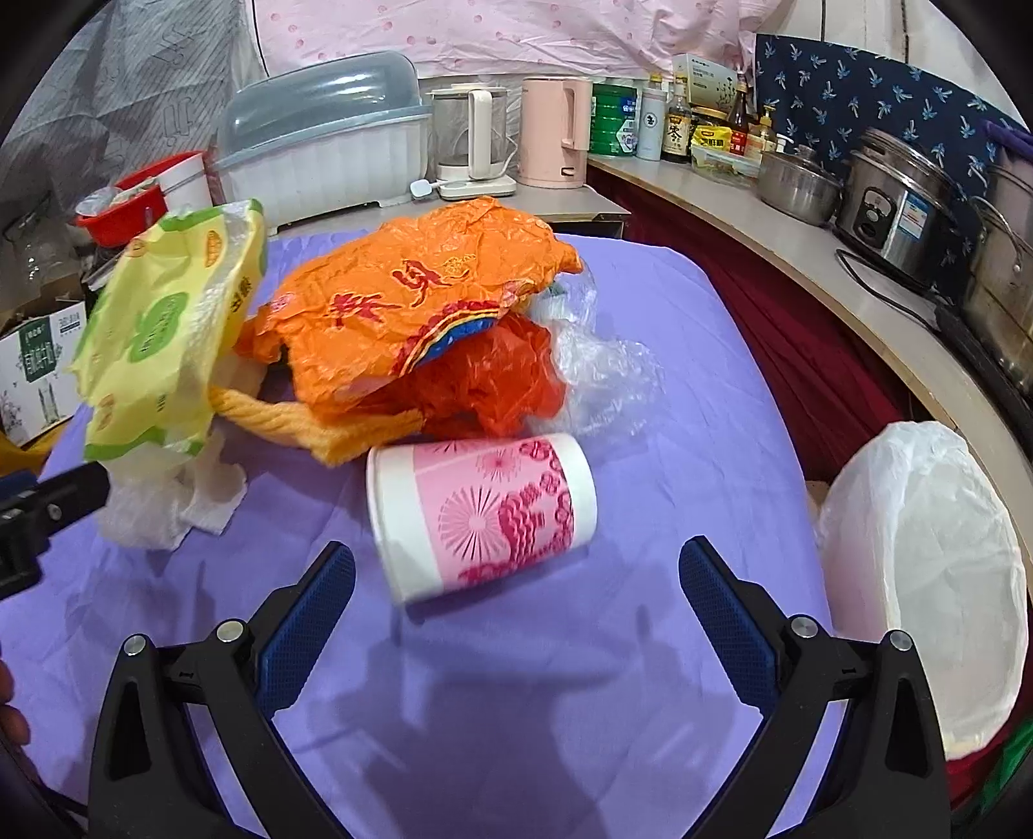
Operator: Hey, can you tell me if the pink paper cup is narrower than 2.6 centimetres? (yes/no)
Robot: no
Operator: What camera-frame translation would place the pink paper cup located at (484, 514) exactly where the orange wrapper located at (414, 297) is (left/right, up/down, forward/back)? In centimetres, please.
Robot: left by 2.9 centimetres, up by 8.2 centimetres, forward by 0.7 centimetres
